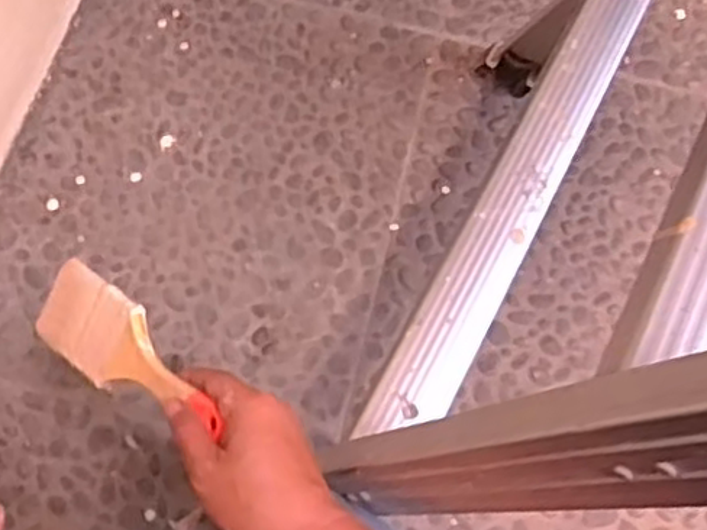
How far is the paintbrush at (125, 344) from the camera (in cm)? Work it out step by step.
Opposite edges: (48, 292), (223, 427)
Physical size parallel to the image plane ≈ 15.1 cm
Size in pixels = √((223 − 48)² + (427 − 292)²) = 221 px
Focal length ≈ 890 px
Depth = focal length × physical size ÷ size in pixels = 890 × 15.1 ÷ 221 = 60.8 cm
